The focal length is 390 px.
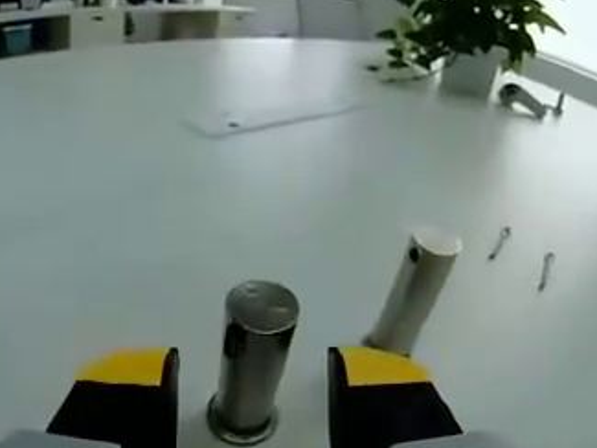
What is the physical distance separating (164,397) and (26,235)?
17.0 cm

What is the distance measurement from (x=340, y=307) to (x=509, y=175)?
316mm

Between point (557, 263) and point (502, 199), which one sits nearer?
point (557, 263)

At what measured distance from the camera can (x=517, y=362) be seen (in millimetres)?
173

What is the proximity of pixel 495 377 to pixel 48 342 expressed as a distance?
207 mm

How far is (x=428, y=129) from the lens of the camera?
48.8 centimetres

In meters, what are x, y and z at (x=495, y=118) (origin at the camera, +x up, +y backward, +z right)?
(0.183, -0.642, 0.371)

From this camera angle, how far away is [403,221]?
0.278m

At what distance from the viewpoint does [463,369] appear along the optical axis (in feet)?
0.553

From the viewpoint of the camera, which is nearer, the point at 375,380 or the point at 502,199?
the point at 375,380

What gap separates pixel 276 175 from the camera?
30.8 centimetres

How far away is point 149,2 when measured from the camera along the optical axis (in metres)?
2.871

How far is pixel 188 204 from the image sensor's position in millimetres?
251

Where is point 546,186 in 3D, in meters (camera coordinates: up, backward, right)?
(0.035, -0.391, 0.293)

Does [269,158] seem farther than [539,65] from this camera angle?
No

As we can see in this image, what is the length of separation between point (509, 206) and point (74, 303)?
35.0 centimetres

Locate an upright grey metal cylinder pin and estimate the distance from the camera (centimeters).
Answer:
(258, 336), 9.6 centimeters

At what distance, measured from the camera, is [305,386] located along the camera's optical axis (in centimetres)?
15.2
